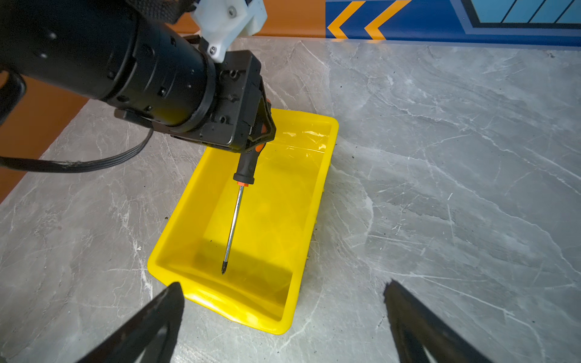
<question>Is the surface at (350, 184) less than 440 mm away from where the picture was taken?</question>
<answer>Yes.</answer>
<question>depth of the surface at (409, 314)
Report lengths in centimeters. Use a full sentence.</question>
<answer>From where the picture was taken, the surface at (409, 314) is about 7.7 cm away.</answer>
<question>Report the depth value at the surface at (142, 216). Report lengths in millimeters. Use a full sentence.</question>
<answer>Looking through the camera, the surface at (142, 216) is about 363 mm away.</answer>
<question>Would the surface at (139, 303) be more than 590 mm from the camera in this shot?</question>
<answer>No.</answer>
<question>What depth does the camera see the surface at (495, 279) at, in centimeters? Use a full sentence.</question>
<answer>From where the picture was taken, the surface at (495, 279) is about 23.3 cm away.</answer>
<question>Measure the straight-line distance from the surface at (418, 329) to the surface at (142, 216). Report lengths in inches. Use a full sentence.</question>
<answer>A string stretched from the surface at (418, 329) to the surface at (142, 216) would measure 16.5 in.</answer>
